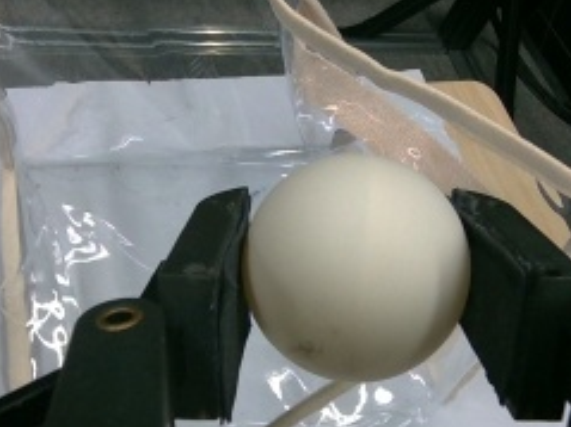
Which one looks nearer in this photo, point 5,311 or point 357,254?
point 357,254

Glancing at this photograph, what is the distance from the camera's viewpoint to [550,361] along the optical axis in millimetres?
72

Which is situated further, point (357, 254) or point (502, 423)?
point (502, 423)

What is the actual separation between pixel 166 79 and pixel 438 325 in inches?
14.17

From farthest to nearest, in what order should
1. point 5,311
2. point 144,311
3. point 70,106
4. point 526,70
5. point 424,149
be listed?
point 526,70
point 70,106
point 5,311
point 424,149
point 144,311

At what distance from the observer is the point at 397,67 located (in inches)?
52.57

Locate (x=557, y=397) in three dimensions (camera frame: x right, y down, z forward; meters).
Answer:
(0.039, 0.027, 0.074)

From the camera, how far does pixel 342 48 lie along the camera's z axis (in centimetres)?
20.2

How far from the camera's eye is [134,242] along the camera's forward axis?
338 millimetres

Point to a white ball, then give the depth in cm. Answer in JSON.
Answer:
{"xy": [354, 265], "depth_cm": 7.9}

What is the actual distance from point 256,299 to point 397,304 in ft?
0.077

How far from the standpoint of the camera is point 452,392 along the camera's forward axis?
323mm

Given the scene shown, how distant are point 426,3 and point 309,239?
53.11 inches

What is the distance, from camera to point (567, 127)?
1401 mm

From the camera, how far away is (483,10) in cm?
131.1

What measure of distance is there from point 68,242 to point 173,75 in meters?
0.154

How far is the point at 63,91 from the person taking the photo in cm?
37.5

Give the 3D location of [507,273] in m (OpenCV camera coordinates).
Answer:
(0.032, 0.009, 0.074)
